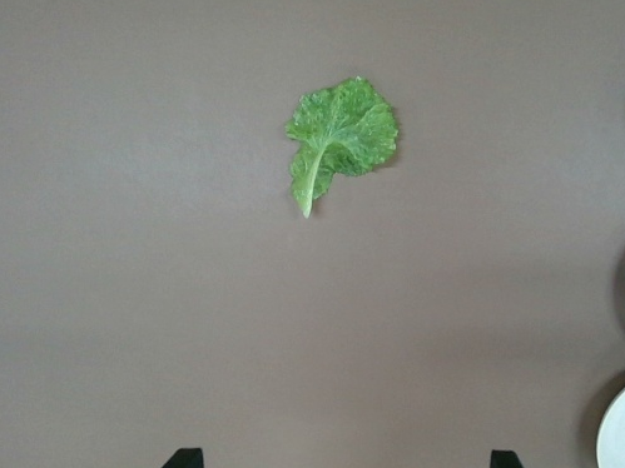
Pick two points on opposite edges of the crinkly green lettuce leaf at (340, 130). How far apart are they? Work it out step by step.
Actual span ≈ 13.6 cm
Edge pixels: (291, 166), (383, 100)
Apparent span = √((383 − 291)² + (166 − 100)²) = 113 px
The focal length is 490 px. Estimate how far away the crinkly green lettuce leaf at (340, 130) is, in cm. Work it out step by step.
Depth = focal length × actual span / apparent span = 490 × 13.6 / 113 = 59.0 cm
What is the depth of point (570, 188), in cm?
60.1
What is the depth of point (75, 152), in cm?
59.1
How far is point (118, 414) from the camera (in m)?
0.650
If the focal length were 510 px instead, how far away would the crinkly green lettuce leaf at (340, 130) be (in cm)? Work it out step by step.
Depth = focal length × actual span / apparent span = 510 × 13.6 / 113 = 61.4 cm
